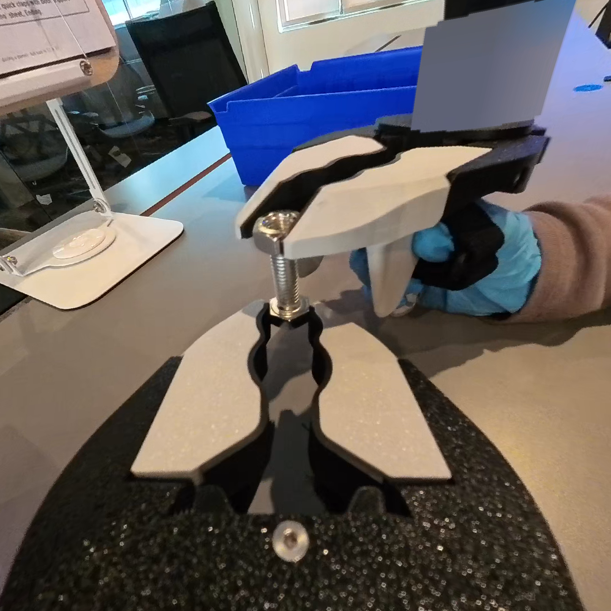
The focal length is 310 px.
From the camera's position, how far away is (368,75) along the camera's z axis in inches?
18.44

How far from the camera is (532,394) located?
171 mm

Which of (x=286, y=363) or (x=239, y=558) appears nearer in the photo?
(x=239, y=558)

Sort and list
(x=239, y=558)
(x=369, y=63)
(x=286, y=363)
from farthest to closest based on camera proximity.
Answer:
(x=369, y=63) → (x=286, y=363) → (x=239, y=558)

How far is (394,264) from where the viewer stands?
0.123 meters

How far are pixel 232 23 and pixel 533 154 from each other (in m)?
4.782

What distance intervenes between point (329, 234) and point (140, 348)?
206mm

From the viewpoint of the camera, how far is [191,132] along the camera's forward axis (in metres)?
1.278

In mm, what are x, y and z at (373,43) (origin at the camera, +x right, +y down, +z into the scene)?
(281, -1099, 1409)

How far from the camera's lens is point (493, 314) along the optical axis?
21.1 centimetres

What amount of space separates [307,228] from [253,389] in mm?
50

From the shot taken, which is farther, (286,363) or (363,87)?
(363,87)

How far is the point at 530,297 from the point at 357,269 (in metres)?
0.101

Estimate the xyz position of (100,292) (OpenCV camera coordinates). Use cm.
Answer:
(-20.5, -1.2, 29.5)

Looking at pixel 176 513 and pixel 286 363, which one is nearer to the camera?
pixel 176 513

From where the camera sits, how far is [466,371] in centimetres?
18.7

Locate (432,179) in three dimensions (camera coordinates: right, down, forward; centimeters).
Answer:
(4.0, -3.9, 10.2)

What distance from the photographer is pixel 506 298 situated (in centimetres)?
18.7

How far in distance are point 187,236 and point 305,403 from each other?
270mm

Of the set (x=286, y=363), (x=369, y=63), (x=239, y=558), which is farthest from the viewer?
(x=369, y=63)

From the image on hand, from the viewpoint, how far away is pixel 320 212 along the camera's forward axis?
95 mm

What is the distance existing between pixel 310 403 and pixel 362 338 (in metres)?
0.093

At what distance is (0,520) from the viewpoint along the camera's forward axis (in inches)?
5.86
